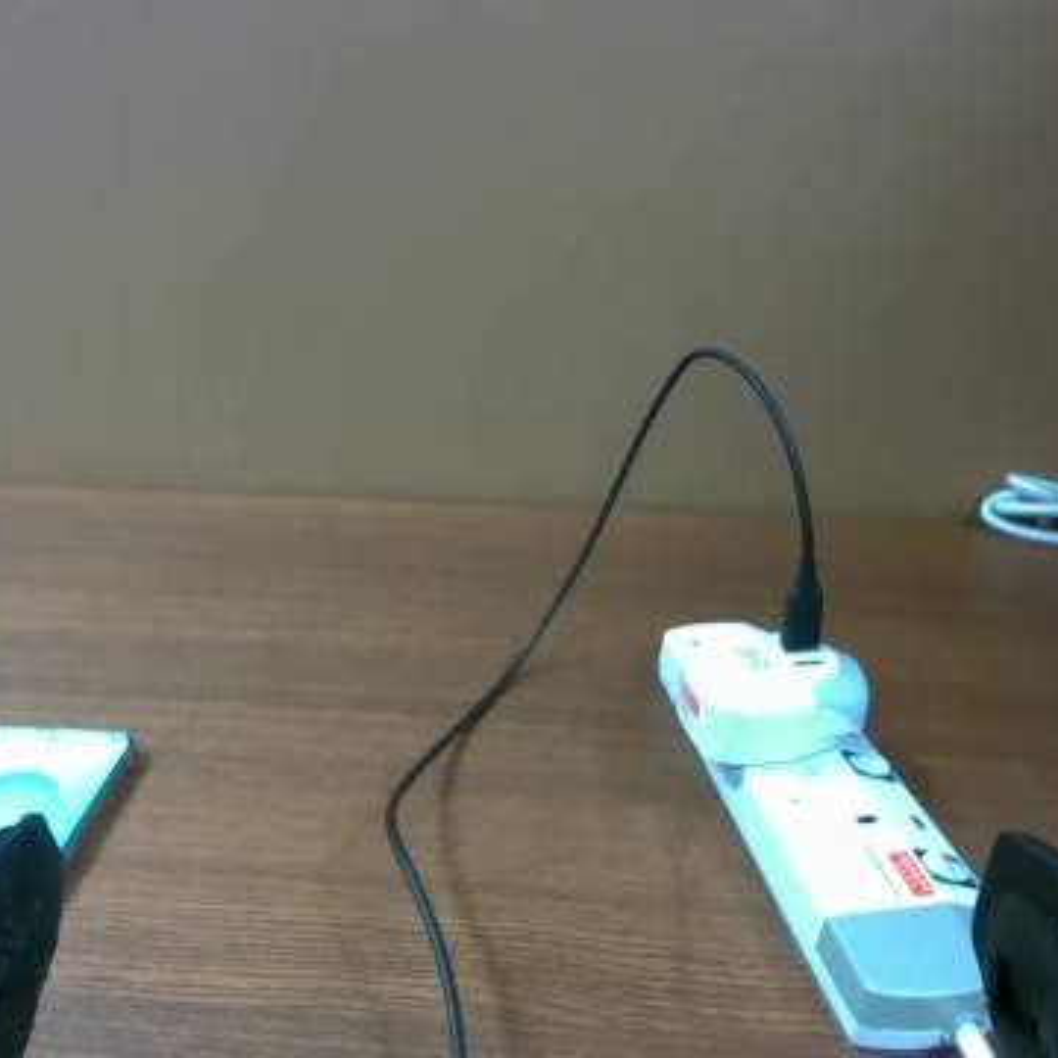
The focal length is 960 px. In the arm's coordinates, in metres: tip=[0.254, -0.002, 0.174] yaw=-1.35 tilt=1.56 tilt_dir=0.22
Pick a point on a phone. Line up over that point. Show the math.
Phone: pixel (22, 768)
Going straight down, the gripper lands: below the image
Offset right in the image: about -0.191 m
Offset up in the image: about 0.224 m
Image right, in the arm's axes = (cos(yaw), sin(yaw)) = (cos(-1.35), sin(-1.35)) = (0.219, -0.976)
Image up, in the arm's axes = (-sin(yaw), cos(yaw)) = (0.976, 0.219)
Move = offset right * image right + offset up * image up = -0.191 * (0.219, -0.976) + 0.224 * (0.976, 0.219) = (0.177, 0.235) m
Goal = tip + move = (0.254, -0.002) + (0.177, 0.235) = (0.431, 0.233) m
Distance to move = sqrt(0.177^2 + 0.235^2) = 0.294 m
Lined up to begin with (within 0.02 m)? 0.294 >= 0.02, so no
